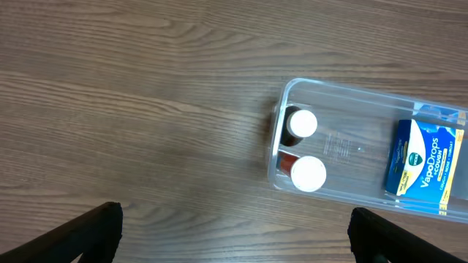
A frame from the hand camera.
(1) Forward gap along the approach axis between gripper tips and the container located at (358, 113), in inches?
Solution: 11.0 in ahead.
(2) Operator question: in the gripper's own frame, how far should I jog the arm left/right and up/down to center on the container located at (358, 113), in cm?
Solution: You'd move 19.6 cm to the right and 6.7 cm down.
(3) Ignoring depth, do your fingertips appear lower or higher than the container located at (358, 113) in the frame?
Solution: The fingertips are lower in the frame.
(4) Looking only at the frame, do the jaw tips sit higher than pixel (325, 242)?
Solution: Yes.
